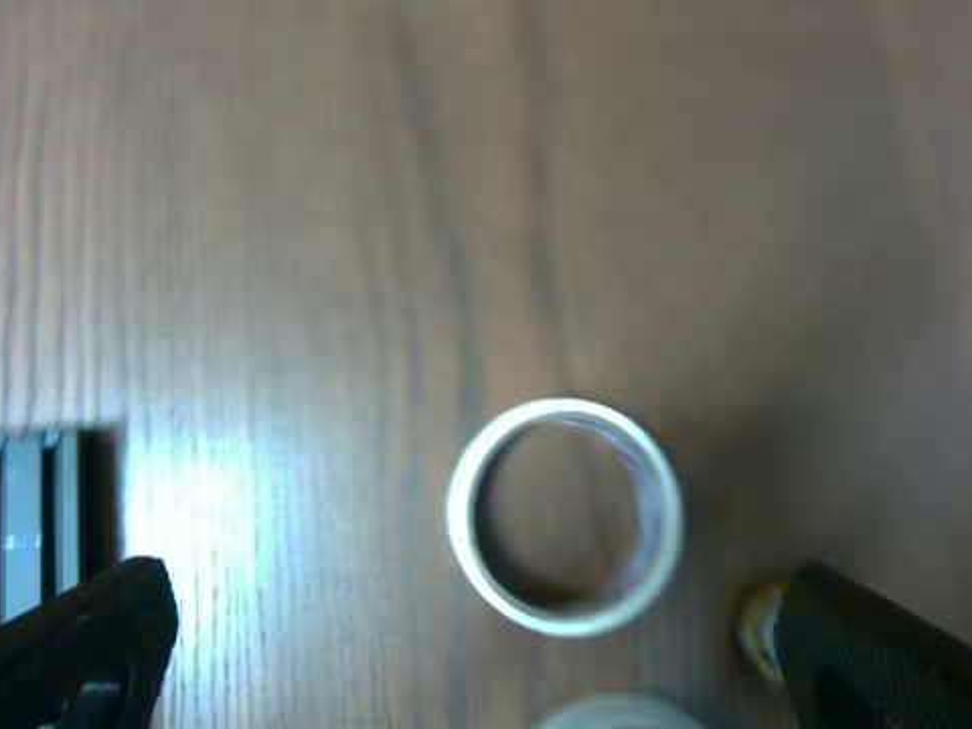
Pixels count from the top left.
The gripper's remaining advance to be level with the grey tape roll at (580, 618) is 124 mm.
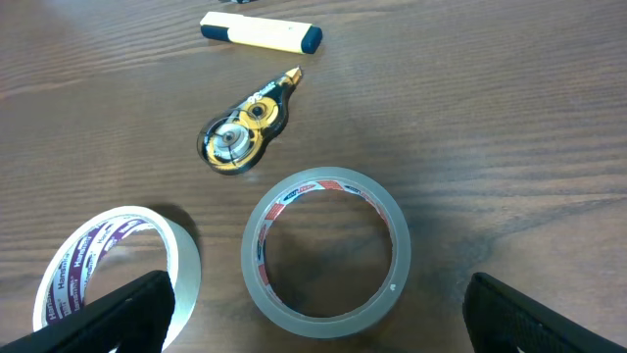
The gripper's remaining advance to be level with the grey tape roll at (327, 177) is 102 mm.
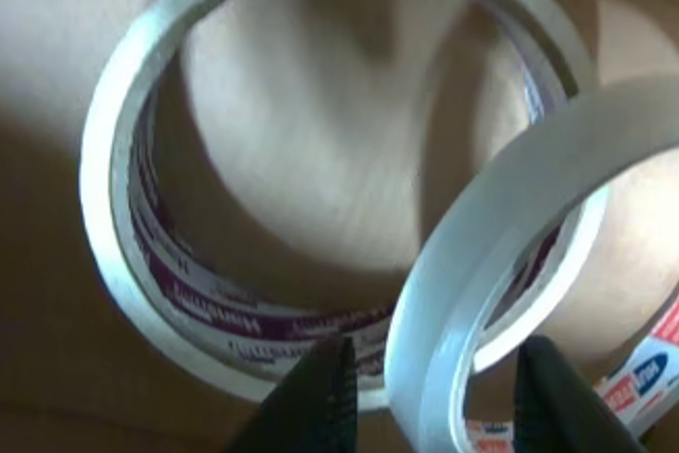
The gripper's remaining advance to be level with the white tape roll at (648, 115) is 27 mm.
